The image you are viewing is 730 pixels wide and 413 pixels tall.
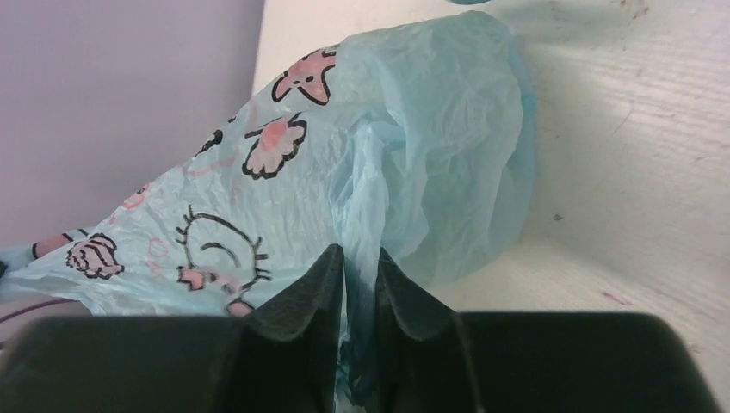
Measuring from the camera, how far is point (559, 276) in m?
0.242

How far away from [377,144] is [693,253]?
0.175 meters

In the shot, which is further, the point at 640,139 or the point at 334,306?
the point at 640,139

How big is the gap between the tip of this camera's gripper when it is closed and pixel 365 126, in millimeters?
51

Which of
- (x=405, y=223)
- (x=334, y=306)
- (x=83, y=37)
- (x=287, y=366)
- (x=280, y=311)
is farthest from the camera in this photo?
(x=83, y=37)

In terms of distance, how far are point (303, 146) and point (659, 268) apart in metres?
0.199

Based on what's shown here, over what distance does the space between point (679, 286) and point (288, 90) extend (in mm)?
234

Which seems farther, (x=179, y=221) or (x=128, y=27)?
(x=128, y=27)

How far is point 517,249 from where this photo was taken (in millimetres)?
264

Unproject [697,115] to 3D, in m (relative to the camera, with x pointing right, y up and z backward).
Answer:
(0.168, 0.045, -0.185)

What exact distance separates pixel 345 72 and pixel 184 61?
1.673ft

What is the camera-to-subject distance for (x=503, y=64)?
0.175 metres

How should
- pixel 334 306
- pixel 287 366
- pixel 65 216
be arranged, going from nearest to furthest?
pixel 287 366
pixel 334 306
pixel 65 216

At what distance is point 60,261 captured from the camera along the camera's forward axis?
22.9 cm

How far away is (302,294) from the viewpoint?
9.1 cm

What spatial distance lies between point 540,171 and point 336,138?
0.505 feet

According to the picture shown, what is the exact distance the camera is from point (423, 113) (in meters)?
0.154

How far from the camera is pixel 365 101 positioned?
17.4 centimetres

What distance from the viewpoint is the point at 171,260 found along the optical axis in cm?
20.3

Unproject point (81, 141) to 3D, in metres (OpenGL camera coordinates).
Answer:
(-0.424, 0.097, -0.557)

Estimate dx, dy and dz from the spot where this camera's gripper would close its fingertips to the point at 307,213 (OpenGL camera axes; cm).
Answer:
(-2.2, 1.5, -2.1)

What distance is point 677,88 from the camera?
0.190 m

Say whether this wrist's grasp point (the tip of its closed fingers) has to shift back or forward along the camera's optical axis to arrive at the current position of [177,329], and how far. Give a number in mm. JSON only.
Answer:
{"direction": "back", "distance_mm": 117}

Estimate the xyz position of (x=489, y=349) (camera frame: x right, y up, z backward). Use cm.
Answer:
(1.1, -1.2, -3.1)

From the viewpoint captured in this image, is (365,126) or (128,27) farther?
(128,27)

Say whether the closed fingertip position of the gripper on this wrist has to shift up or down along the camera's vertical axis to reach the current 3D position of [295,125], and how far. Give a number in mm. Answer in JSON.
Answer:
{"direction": "up", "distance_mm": 58}

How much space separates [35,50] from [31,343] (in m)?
0.647
